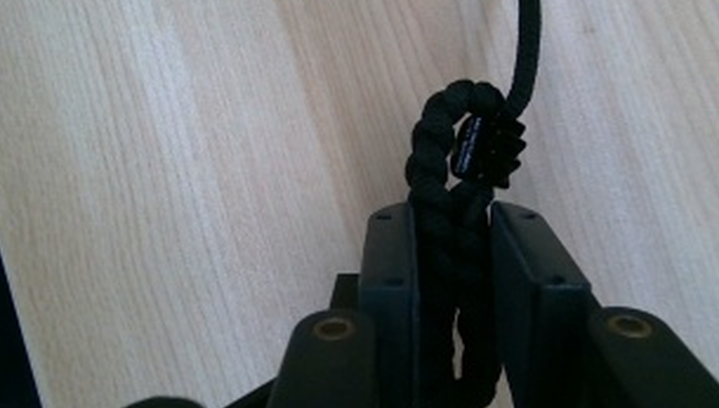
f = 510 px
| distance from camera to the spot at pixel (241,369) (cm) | 12.8 |
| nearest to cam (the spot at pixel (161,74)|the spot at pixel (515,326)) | spot at pixel (515,326) |
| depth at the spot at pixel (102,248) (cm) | 13.3 |
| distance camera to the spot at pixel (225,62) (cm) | 13.5 |
